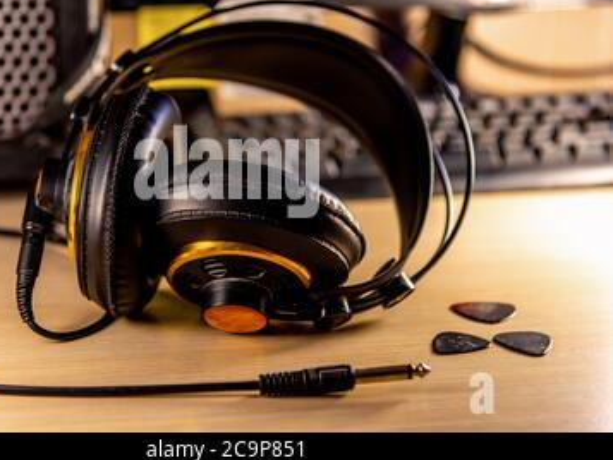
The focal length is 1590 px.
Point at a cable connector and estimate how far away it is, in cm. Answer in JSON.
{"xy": [333, 378], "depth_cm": 62.4}
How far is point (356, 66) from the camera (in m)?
0.757
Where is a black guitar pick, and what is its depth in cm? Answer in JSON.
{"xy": [457, 342], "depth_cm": 66.5}
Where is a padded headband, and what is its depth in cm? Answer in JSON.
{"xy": [316, 86], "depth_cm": 80.0}
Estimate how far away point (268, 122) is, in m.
0.912
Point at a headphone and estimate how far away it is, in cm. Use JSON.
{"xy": [251, 223], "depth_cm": 64.5}
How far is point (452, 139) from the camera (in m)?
0.873
